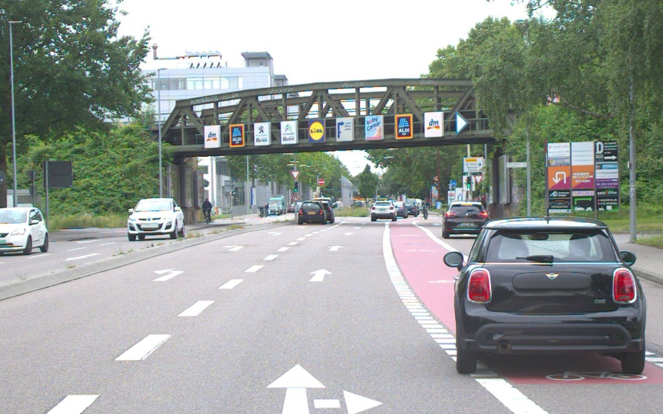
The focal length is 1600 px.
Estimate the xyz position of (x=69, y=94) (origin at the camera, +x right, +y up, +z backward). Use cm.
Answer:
(-1300, 557, -7958)

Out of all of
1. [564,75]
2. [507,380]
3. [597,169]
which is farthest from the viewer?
[597,169]

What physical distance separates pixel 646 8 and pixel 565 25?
1949 cm

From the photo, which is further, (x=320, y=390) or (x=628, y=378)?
(x=628, y=378)

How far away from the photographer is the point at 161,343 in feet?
56.4

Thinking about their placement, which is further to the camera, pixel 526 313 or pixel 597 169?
pixel 597 169

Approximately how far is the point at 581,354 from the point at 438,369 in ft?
6.01

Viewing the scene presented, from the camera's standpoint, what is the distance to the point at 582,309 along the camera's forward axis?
44.4ft

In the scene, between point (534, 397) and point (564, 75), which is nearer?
point (534, 397)

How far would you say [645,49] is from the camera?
42.0 m

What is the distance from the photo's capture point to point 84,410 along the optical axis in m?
11.7

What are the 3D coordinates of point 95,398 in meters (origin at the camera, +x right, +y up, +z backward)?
(-1.84, -1.48, -12.43)

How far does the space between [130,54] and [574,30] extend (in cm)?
2350

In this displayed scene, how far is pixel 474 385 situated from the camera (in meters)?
13.6

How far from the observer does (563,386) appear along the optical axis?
13511 mm

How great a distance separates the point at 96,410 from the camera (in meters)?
11.8

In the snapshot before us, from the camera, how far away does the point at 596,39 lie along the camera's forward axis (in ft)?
202

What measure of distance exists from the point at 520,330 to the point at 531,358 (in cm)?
26

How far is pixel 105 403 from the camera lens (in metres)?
12.2

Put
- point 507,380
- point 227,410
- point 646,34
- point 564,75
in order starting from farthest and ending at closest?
point 564,75, point 646,34, point 507,380, point 227,410

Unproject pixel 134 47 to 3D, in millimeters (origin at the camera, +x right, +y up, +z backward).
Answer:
(-9666, 7753, -78695)

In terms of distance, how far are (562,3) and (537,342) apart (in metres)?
51.8

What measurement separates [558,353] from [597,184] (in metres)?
64.9
